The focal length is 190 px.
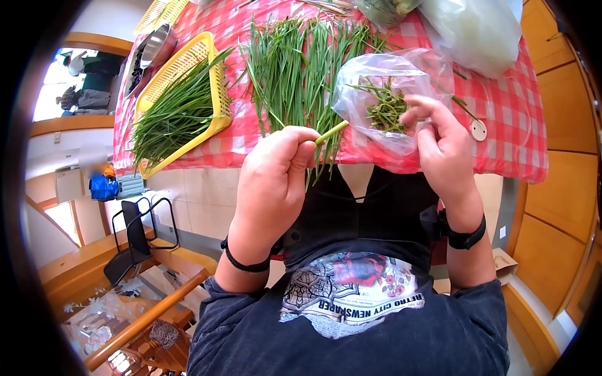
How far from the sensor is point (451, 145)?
0.17m

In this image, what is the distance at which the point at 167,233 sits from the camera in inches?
57.85

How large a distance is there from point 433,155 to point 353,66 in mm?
167

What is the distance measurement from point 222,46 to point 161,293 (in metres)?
3.25

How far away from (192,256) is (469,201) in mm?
1729

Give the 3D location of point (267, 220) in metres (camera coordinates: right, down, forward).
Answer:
(-0.051, 0.032, 0.179)

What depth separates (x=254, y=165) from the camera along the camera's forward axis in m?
0.17

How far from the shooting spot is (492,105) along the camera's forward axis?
0.773ft

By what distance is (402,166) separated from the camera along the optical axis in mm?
301

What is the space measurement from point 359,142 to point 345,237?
21.0 centimetres

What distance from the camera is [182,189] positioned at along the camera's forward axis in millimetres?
1339

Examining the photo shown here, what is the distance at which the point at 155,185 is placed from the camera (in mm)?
1423

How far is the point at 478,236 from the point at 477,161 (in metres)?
0.15

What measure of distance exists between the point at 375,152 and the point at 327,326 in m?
0.27

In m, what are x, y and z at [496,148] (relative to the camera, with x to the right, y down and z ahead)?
(0.340, -0.074, 0.250)

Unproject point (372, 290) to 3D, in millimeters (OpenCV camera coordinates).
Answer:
(86, 170, 276)

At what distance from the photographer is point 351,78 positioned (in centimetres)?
26.6

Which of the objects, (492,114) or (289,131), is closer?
(289,131)

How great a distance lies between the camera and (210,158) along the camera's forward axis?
370mm

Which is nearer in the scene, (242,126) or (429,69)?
(429,69)

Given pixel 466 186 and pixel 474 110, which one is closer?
pixel 466 186
